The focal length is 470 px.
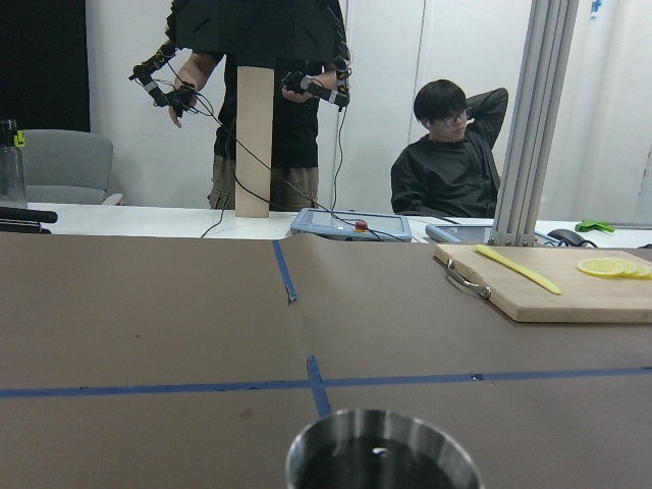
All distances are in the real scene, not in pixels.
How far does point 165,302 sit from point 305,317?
0.478ft

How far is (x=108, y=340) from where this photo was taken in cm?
40.1

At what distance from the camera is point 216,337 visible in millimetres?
422

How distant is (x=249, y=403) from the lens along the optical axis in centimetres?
33.2

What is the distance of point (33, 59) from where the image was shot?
2.115 m

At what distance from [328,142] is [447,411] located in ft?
7.853

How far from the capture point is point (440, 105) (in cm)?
193.9

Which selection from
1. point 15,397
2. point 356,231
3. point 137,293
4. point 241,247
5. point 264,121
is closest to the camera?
point 15,397

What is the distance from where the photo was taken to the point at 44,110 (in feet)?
7.171

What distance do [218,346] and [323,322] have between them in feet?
0.360

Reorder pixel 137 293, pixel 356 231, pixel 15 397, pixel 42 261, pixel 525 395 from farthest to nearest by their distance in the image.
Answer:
pixel 356 231
pixel 42 261
pixel 137 293
pixel 525 395
pixel 15 397

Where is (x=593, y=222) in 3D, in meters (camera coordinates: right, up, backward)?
(0.869, 0.080, -1.540)

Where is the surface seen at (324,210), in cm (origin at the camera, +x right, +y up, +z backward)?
(-0.6, 10.4, -133.0)

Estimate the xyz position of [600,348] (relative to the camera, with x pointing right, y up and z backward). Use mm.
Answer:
(264, -98, -456)

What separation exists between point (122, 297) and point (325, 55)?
37.80 inches

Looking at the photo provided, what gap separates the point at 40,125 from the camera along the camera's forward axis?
2.197m

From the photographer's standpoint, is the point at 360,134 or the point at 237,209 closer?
the point at 237,209

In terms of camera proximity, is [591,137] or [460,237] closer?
[460,237]

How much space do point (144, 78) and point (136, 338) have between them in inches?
41.44

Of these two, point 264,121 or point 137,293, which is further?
point 264,121

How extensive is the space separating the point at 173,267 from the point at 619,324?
0.519 metres

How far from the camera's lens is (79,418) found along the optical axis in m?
0.304

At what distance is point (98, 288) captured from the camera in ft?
1.664
